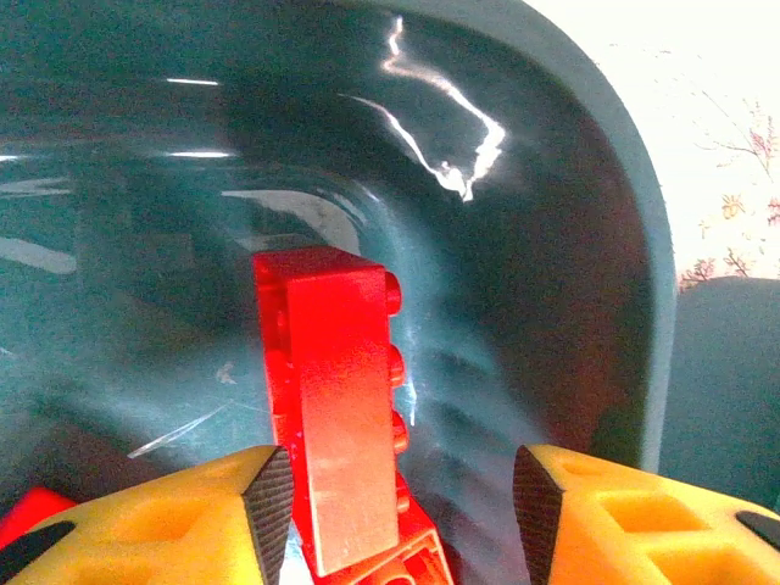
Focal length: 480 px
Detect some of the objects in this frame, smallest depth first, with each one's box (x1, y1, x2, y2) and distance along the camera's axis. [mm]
- red toy brick: [254, 247, 406, 576], 85 mm
- red toy brick: [0, 488, 76, 548], 90 mm

